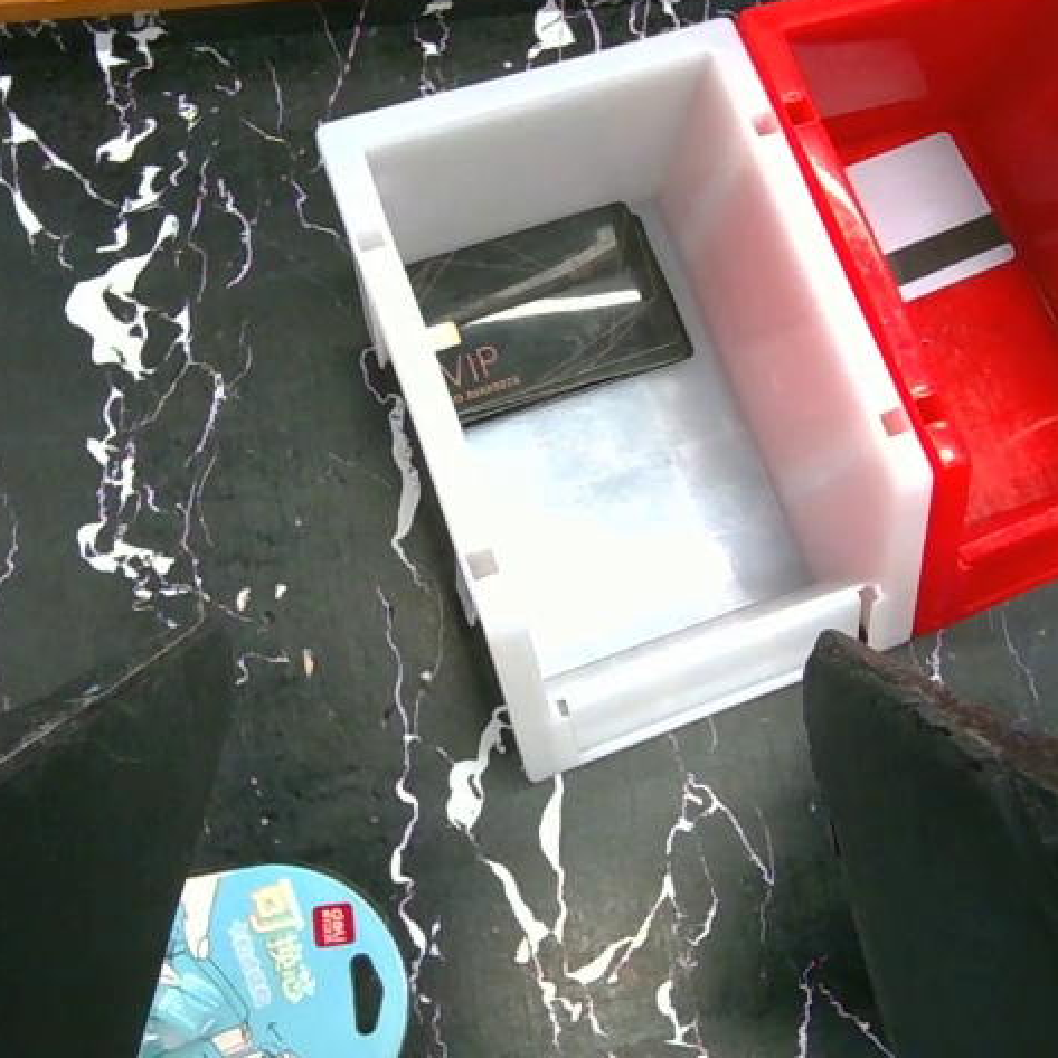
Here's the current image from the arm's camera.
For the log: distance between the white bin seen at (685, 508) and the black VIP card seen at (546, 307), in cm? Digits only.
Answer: 8.1
